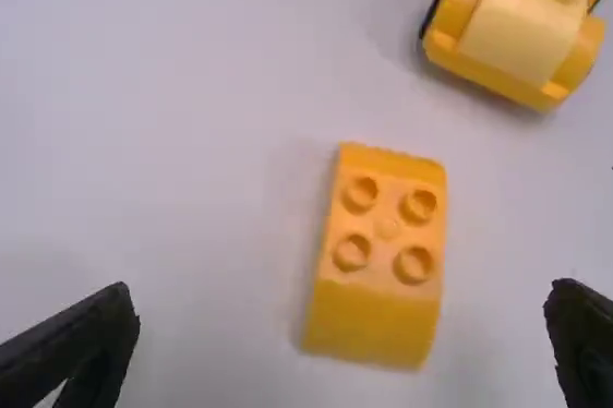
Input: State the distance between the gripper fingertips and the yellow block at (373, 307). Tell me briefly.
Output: Around 1.5 cm, I'd say.
